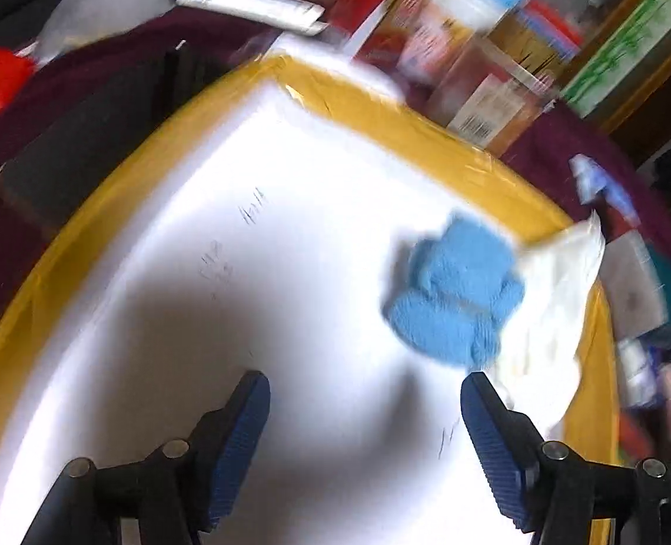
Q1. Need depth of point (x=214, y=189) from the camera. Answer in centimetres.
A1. 15.3 cm.

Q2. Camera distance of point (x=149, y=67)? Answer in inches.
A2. 7.1 in.

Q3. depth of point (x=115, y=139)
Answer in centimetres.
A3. 14.6 cm.

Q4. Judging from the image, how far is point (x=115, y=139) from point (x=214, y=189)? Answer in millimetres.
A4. 62 mm.

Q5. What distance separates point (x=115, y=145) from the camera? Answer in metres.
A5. 0.145 m.

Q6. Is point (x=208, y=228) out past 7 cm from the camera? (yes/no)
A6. Yes.

